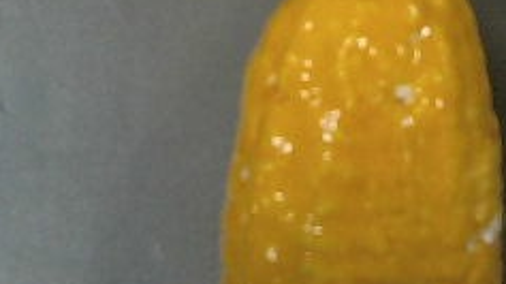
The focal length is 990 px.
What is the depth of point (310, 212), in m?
0.128
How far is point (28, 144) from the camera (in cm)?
16.0
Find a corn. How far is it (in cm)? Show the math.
Position in the image: (361, 221)
Endpoints: (225, 217), (500, 217)
Span in pixels = 500 - 225 = 275 px
Physical span ≈ 3.7 cm
Depth = focal length * physical span / span in pixels = 990 * 3.7 / 275 = 13.3 cm
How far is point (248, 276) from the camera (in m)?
0.132
